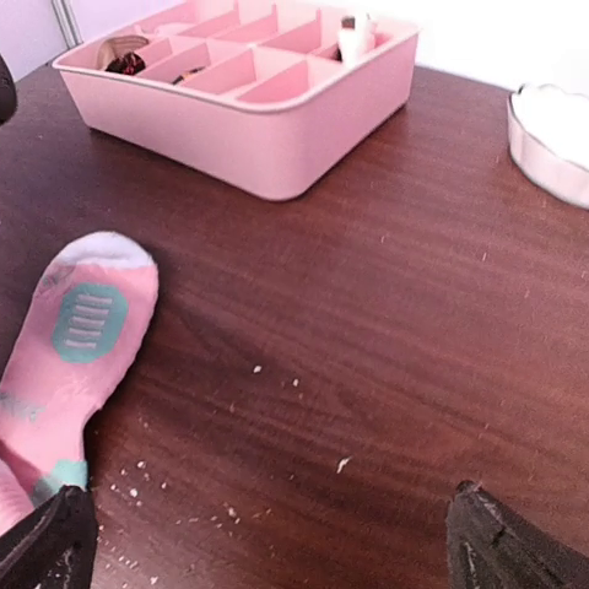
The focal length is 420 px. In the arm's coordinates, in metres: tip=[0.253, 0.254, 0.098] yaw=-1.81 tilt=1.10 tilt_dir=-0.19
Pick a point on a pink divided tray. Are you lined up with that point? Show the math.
Pink divided tray: at (274, 111)
Spot straight below the gripper: (291, 542)
Error right in the image ≈ 0.007 m, after correcting for the viewing angle (in raw pixels, the point is left of the landing spot)
Error up in the image ≈ 0.205 m
Image right, in the arm's axes = (cos(yaw), sin(yaw)) = (cos(-1.81), sin(-1.81)) = (-0.237, -0.972)
Image up, in the arm's axes = (-sin(yaw), cos(yaw)) = (0.972, -0.237)
Move = error right × image right + error up × image up = 0.007 × (-0.237, -0.972) + 0.205 × (0.972, -0.237) = (0.198, -0.055) m
New position = tip + move = (0.253, 0.254) + (0.198, -0.055) = (0.451, 0.199) m
Distance to move = √(0.198² + (-0.055)²) = 0.205 m
Lined up (within 0.02 m)? 0.205 ≥ 0.02, so no
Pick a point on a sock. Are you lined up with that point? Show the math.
Sock: at (97, 293)
Spot straight below the gripper: (291, 542)
Error right in the image ≈ -0.110 m
Error up in the image ≈ 0.135 m
Image right, in the arm's axes = (cos(yaw), sin(yaw)) = (cos(-1.81), sin(-1.81)) = (-0.237, -0.972)
Image up, in the arm's axes = (-sin(yaw), cos(yaw)) = (0.972, -0.237)
Move = error right × image right + error up × image up = -0.110 × (-0.237, -0.972) + 0.135 × (0.972, -0.237) = (0.157, 0.075) m
New position = tip + move = (0.253, 0.254) + (0.157, 0.075) = (0.410, 0.329) m
Distance to move = √(0.157² + 0.075²) = 0.174 m
Lined up (within 0.02 m)? 0.174 ≥ 0.02, so no
